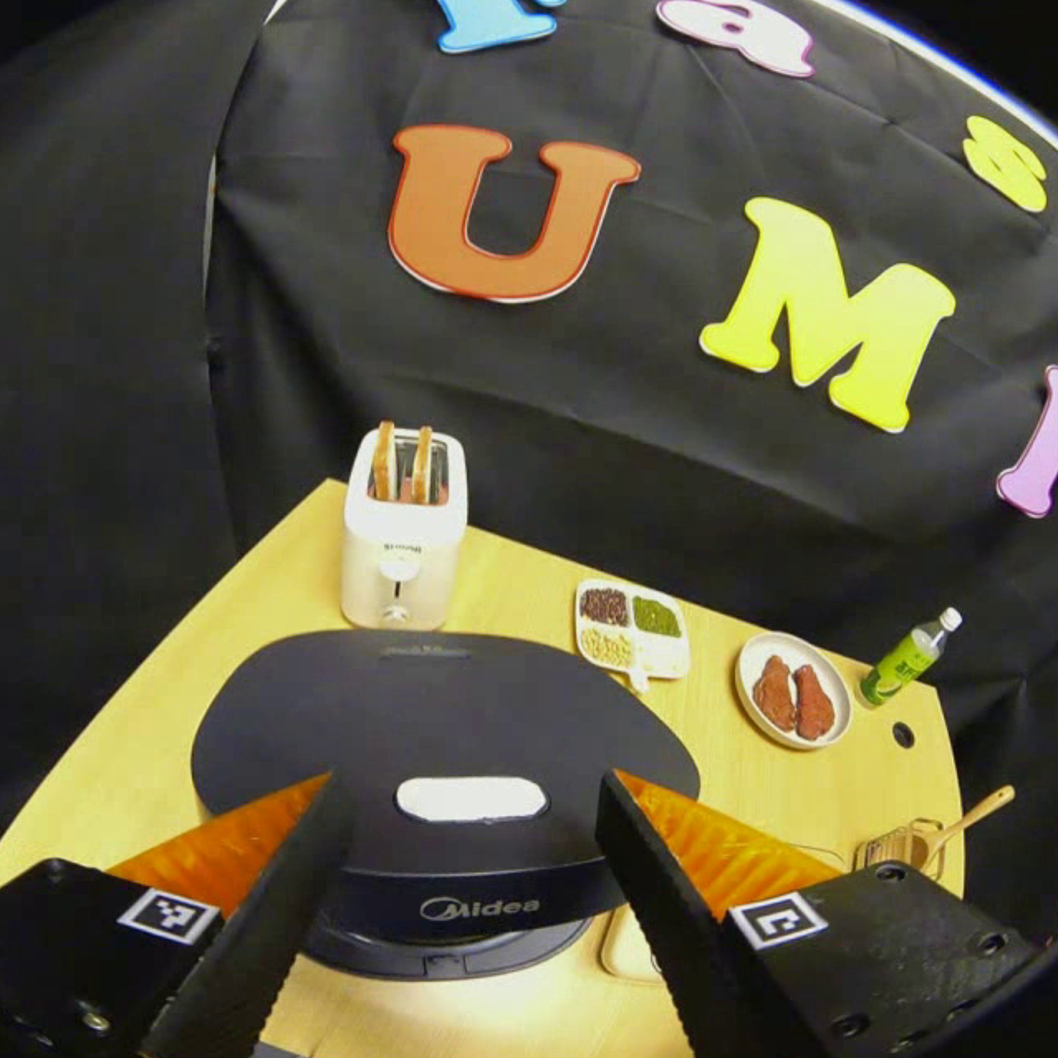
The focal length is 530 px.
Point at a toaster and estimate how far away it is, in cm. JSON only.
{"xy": [403, 538], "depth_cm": 45.1}
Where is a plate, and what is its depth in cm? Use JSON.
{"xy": [793, 712], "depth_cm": 54.5}
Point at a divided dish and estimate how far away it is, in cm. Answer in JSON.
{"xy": [629, 625], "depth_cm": 62.4}
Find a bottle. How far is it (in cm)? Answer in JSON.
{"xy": [906, 658], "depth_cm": 52.9}
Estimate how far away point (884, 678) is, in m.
0.56
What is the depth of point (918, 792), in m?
0.47
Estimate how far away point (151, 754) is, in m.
0.36
